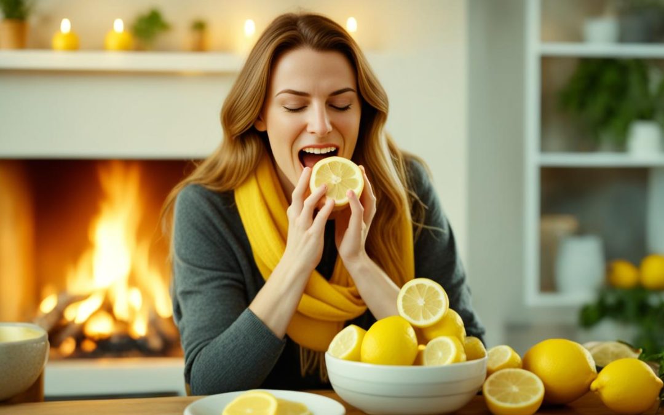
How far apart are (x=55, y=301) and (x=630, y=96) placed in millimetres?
2442

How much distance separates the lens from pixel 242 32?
2.91 meters

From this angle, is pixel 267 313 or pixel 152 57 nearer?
pixel 267 313

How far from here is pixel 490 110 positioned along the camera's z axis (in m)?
2.98

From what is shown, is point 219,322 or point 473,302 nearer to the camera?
point 219,322

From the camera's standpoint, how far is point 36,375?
3.54 feet

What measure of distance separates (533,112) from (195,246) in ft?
5.44

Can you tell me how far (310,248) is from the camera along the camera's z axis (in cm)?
143

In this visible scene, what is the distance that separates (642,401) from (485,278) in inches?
78.5

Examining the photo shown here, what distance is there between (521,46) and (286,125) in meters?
1.69

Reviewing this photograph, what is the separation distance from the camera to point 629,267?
303 cm

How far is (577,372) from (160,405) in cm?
58

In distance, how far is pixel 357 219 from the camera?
1.42m

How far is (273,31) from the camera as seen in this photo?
1616mm

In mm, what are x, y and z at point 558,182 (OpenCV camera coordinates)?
(915, -99, 3090)

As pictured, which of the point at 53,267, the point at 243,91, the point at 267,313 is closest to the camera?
the point at 267,313

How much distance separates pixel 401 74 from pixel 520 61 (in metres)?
0.46

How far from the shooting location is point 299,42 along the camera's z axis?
1.60 metres

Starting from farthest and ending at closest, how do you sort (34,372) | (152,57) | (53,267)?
1. (53,267)
2. (152,57)
3. (34,372)

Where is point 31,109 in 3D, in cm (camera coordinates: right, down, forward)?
(-112, -37, 286)

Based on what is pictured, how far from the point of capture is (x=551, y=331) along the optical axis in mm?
3041

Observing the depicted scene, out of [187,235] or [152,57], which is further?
[152,57]

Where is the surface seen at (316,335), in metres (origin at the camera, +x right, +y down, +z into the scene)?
(-0.03, 0.27, 1.63)
